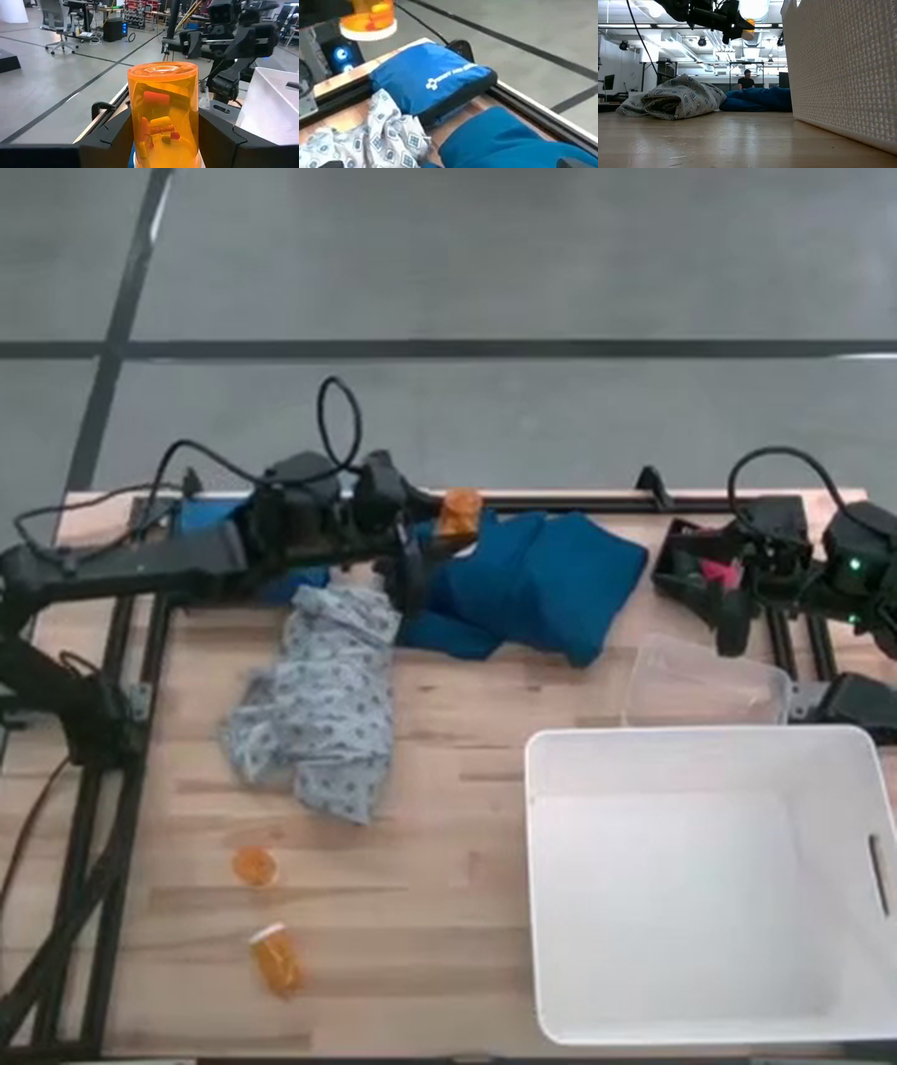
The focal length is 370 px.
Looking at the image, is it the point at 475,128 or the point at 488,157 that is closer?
the point at 488,157

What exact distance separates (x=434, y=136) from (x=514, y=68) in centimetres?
203.4

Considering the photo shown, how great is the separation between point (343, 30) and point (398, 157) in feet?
0.76

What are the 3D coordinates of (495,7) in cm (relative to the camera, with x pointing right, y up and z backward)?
(43.4, 71.7, -367.0)

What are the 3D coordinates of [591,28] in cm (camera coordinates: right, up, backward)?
(102.7, 39.5, -281.3)

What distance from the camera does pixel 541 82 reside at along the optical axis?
7.714ft

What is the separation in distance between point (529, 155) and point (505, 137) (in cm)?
4.9

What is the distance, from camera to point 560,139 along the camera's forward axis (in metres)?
0.52

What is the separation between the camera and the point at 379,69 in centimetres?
73.4

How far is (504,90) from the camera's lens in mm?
645

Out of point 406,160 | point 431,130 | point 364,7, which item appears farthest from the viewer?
point 431,130

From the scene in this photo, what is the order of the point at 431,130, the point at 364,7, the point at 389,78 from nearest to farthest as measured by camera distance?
the point at 364,7 < the point at 431,130 < the point at 389,78

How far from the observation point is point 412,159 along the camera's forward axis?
1.570 feet

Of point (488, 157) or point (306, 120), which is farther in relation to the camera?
point (306, 120)

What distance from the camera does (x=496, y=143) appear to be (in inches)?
17.03

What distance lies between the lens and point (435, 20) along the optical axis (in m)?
3.82

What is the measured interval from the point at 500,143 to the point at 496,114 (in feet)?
0.21

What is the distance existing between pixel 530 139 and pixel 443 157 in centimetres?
11.3

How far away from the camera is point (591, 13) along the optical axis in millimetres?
3026

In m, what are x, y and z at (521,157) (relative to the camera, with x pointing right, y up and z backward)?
(0.078, -0.079, -0.403)

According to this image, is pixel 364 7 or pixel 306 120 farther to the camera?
pixel 306 120

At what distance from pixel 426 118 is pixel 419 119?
1.2 centimetres

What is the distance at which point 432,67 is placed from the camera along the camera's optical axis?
0.64 m
